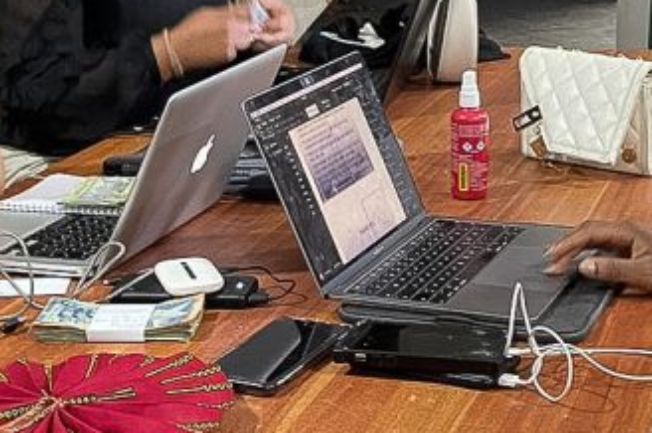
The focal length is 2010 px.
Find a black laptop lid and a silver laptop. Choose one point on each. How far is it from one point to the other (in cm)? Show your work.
Black laptop lid: at (334, 163), depth ≈ 192.6 cm
Silver laptop: at (384, 211), depth ≈ 200.2 cm
Gap across the image ≈ 6.6 cm
Depth gap = 200.2 - 192.6 = 7.6 cm
Straight-line distance = √(gap across the image² + depth gap²) = √(6.6² + 7.6²) = 10.1 cm
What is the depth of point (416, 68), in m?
2.79
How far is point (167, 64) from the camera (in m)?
2.58
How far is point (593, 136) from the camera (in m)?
2.31
